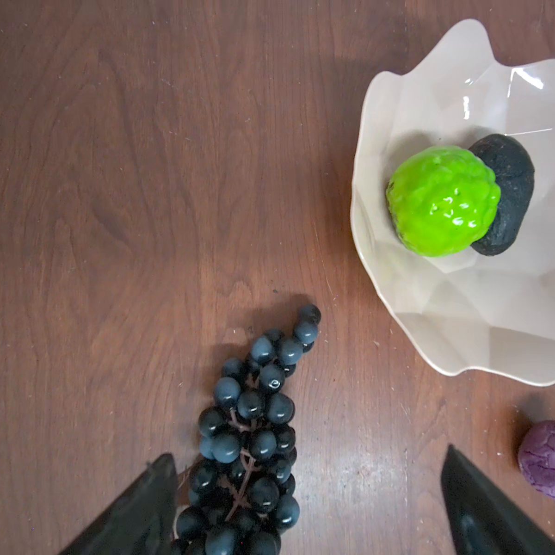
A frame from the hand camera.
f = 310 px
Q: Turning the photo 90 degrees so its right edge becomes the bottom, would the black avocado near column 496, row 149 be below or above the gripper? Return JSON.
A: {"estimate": "below"}
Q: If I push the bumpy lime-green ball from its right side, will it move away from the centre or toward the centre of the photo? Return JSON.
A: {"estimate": "toward the centre"}
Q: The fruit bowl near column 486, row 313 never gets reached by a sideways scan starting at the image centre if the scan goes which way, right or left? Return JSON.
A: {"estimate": "left"}
